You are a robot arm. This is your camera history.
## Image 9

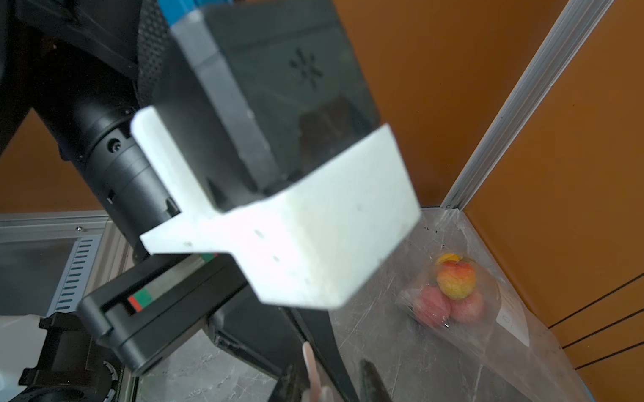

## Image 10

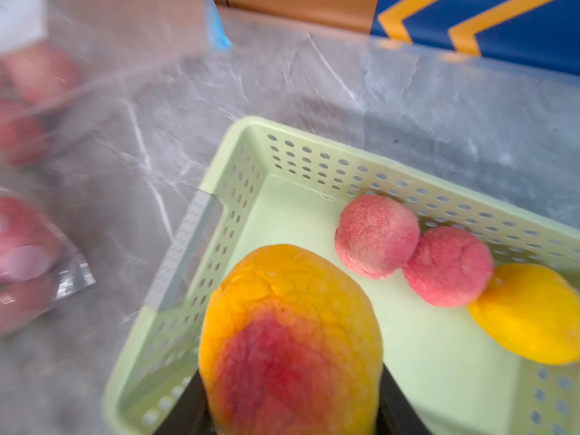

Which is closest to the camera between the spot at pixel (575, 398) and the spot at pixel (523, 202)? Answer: spot at pixel (575, 398)
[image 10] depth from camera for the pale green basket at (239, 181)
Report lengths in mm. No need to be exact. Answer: 209
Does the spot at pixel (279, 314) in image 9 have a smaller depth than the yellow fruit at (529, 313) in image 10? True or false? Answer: true
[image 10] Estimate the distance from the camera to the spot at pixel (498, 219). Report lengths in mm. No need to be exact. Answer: 173
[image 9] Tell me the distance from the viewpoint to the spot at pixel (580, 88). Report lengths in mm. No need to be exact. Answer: 500
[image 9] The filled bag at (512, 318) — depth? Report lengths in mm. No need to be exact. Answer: 426
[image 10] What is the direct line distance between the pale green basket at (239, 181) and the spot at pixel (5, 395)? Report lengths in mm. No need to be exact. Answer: 298
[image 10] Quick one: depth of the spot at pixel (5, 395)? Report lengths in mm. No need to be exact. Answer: 242
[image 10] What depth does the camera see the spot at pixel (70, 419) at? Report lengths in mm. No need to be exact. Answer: 232
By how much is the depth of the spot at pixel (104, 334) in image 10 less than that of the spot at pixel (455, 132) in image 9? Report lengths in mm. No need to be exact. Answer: 385
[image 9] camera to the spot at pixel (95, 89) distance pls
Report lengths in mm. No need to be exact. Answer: 130
